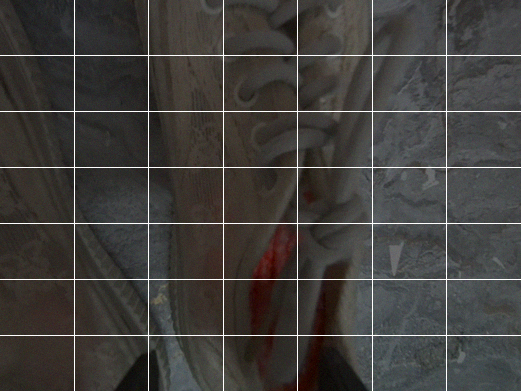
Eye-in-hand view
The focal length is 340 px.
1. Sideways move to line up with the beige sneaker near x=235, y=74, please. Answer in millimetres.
1 millimetre to the left.
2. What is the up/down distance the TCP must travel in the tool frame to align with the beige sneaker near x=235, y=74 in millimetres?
65 millimetres up.
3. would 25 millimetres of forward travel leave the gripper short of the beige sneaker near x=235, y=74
Yes.
